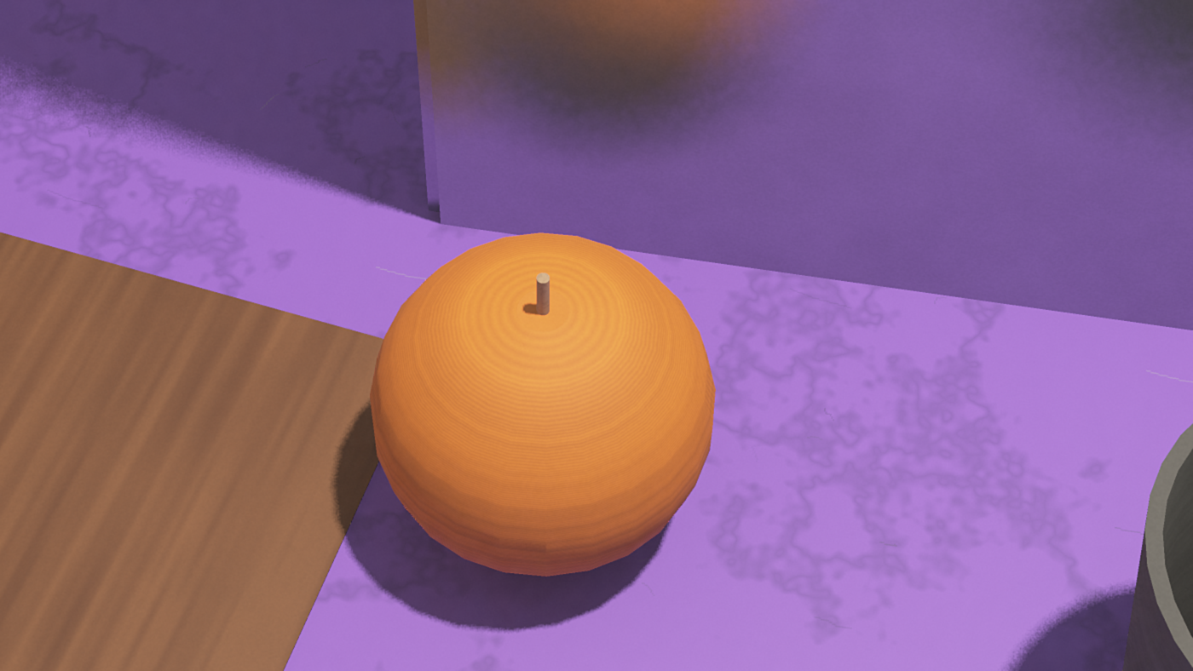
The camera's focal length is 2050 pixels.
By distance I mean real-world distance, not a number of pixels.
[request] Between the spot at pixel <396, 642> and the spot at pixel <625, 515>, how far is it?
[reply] They're about 61 mm apart.
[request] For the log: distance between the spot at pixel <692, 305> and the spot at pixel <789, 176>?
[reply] I get 41 mm.
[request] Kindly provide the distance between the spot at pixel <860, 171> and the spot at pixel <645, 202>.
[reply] Roughly 51 mm in a straight line.
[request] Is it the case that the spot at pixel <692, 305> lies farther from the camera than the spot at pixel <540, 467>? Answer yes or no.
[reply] yes
